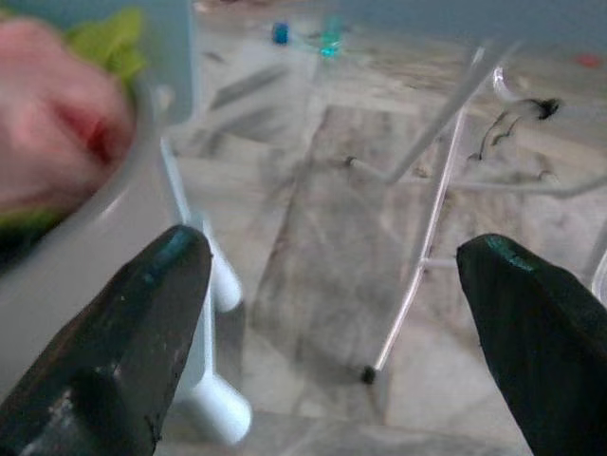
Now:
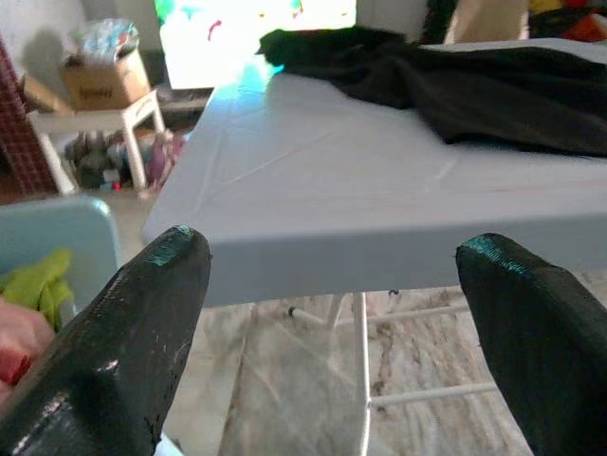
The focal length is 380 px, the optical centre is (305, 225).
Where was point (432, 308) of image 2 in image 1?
[500, 184]
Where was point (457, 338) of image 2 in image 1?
[519, 221]
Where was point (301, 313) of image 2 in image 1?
[359, 164]
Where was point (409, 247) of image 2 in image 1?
out of view
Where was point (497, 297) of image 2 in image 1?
on the gripper
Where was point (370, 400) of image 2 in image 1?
[422, 259]
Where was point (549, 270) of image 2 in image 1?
on the gripper
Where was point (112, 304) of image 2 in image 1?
on the gripper
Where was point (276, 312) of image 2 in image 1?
[333, 158]
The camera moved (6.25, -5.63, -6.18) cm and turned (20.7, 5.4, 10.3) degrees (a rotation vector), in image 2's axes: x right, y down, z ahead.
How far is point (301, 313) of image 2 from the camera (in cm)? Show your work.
In image 1: (359, 164)
Lens distortion: small
Without the rotation = (359, 164) rotated by (-20.7, -5.4, -10.3) degrees = (324, 297)
Shift in x = 324 - 301 = 23 px
Pixels from centre = 324 - 305 = 19 px
Depth = (focal length × move right - pixels from centre × move ahead) / shift = (380 × 6.25 - 19 × (-6.18)) / 23 = (2375 - (-117.42)) / 23 = 2492.42 / 23 = 108.4 cm
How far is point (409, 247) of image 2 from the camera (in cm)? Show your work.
In image 1: out of view, so can't triangulate
Depth ≈ 20.1 cm
